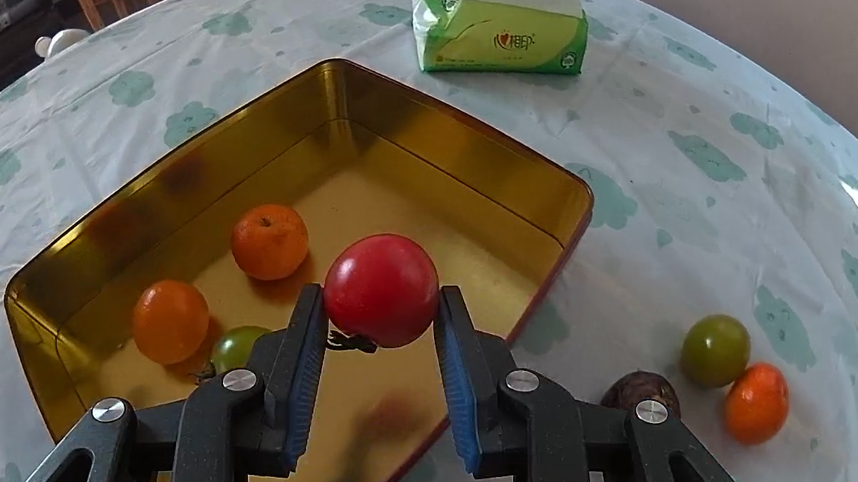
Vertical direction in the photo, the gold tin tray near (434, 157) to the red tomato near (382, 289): down.
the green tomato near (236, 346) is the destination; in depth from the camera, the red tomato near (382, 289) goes farther
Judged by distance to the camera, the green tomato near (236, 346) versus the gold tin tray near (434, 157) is closer.
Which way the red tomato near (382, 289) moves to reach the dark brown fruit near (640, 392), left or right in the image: right.
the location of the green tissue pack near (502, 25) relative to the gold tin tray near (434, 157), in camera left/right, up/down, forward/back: 5.8 centimetres right, 10.1 centimetres up and 4.5 centimetres forward
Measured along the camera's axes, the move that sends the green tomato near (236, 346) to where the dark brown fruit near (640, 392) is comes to 16.2 centimetres right, 2.4 centimetres down and 1.2 centimetres back.
